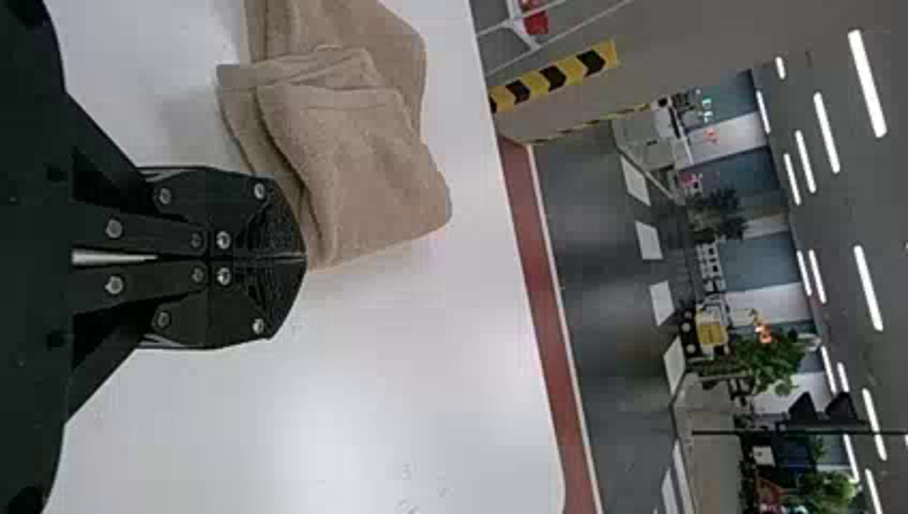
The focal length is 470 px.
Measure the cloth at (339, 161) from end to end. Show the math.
Real size ~ 15.7 cm
Edges: (289, 57), (382, 248)
Size in pixels = sqrt((382 - 289)**2 + (248 - 57)**2) = 212 px
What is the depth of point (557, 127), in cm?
294.2
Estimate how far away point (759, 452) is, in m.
10.591
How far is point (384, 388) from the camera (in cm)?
37.9
